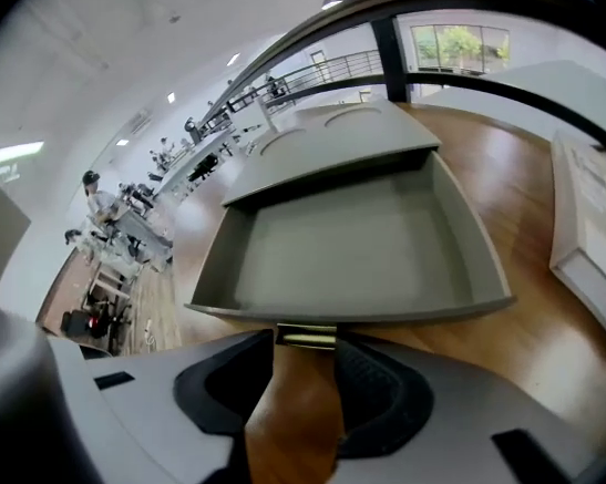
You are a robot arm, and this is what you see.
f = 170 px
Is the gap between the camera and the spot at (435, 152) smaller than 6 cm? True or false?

false

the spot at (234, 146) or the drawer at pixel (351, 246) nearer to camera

The drawer at pixel (351, 246), I think.

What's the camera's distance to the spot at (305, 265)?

I'd estimate 14.8 cm.

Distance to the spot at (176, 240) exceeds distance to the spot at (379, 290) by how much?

23.1 cm behind.

